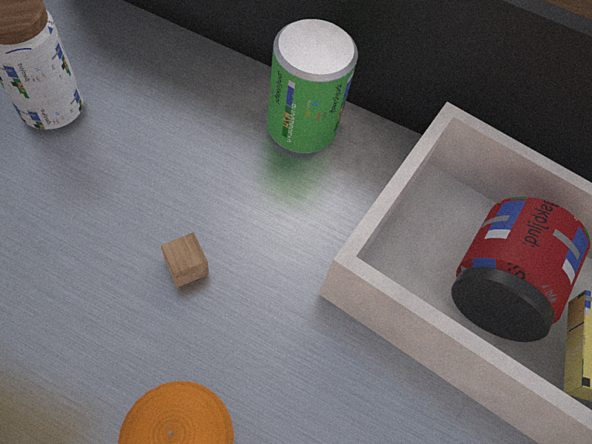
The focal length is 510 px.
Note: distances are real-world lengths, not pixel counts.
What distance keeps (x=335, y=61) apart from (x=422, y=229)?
17.8cm

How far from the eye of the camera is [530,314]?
38.6cm

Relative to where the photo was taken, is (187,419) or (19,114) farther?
(19,114)

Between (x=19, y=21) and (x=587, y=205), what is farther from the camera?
(x=587, y=205)

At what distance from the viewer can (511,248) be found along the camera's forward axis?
39.6cm

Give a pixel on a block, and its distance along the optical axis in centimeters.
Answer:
(185, 259), 42.0 centimeters

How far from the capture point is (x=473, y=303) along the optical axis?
42.1 centimetres

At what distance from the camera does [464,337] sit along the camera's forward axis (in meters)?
0.367

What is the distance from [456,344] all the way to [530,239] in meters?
0.104

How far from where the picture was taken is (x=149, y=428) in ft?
1.055

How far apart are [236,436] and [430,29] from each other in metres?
0.381

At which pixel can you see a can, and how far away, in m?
(309, 83), 0.430 m

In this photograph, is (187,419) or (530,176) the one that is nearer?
(187,419)

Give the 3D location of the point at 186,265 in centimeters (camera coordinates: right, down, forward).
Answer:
(-8.9, 3.5, 41.8)

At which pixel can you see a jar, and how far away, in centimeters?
[521, 268], 38.4 centimeters

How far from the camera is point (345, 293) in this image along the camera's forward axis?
41.6cm

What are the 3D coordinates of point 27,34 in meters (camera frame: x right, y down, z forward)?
(-0.213, -0.149, 0.405)

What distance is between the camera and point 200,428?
32.6cm

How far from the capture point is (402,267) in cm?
46.8

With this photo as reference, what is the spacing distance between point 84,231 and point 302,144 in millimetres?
217
